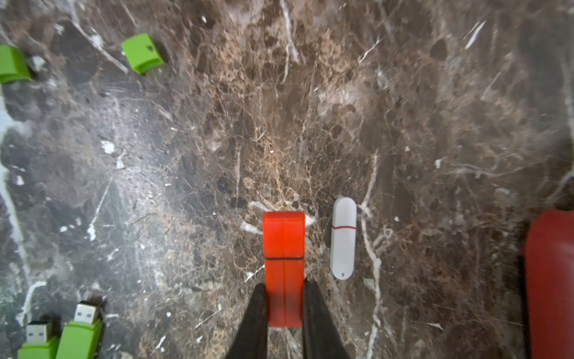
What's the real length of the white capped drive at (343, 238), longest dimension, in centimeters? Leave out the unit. 6.1
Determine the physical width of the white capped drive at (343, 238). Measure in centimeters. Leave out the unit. 1.9
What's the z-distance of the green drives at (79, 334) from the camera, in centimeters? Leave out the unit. 13.5
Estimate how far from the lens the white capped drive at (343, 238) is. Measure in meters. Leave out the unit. 0.155
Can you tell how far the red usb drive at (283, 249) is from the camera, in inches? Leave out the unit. 3.2
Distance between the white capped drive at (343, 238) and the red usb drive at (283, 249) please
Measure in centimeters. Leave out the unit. 8.9
